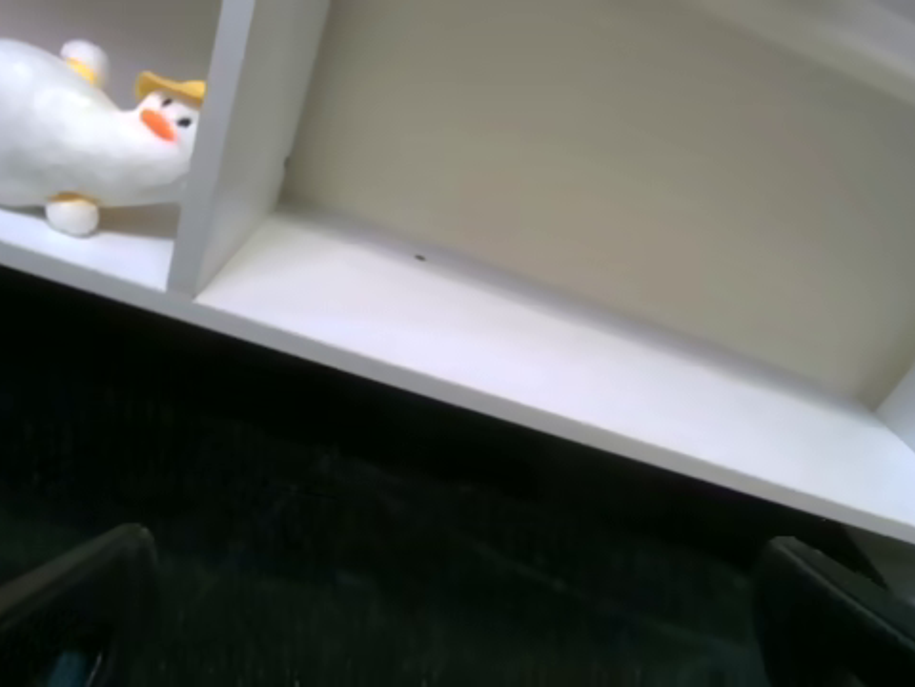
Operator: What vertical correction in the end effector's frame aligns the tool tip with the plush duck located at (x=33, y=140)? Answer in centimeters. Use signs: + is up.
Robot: 2.2
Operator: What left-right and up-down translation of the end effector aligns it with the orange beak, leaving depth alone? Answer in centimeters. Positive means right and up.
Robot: (-15.2, 2.7)
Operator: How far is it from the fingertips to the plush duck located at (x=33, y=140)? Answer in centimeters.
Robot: 30.6
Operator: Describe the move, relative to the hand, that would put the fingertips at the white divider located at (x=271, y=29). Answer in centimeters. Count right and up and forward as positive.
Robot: (-8.9, 6.8, 24.4)
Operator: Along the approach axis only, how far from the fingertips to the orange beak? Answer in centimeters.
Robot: 24.7
